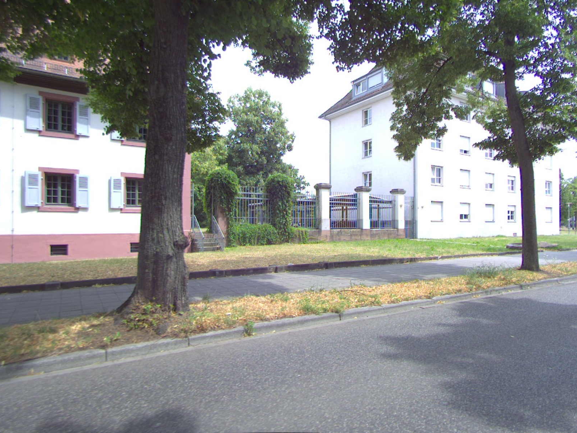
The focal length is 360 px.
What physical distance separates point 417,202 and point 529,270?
58.1 ft

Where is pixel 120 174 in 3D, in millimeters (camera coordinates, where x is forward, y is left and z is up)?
(16003, 7580, 1835)

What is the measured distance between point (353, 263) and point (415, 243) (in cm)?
1002

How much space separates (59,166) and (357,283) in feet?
44.7

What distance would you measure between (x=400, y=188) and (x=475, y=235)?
774cm

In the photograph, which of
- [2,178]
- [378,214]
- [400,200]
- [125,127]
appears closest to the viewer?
[125,127]

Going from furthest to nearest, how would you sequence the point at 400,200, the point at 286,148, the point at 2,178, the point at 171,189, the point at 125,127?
the point at 286,148, the point at 400,200, the point at 2,178, the point at 125,127, the point at 171,189

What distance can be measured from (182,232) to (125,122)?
654cm

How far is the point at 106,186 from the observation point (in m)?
15.7

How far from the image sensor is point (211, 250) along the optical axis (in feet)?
46.6

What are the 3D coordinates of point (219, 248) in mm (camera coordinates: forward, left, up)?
(15942, 3121, -1367)

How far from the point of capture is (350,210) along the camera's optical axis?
108 ft

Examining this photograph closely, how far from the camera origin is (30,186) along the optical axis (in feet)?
46.5

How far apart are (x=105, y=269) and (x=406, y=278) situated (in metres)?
7.51

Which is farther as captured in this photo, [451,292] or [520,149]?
[520,149]

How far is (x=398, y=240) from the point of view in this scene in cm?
2184

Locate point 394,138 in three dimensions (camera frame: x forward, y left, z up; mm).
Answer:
(12223, -3638, 2584)

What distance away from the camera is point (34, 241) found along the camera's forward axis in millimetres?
14249

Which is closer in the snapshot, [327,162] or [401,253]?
[401,253]

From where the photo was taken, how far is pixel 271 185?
20151 mm

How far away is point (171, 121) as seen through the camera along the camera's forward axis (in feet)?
15.9

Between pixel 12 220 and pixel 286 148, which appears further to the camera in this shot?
pixel 286 148

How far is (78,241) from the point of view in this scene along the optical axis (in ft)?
49.5
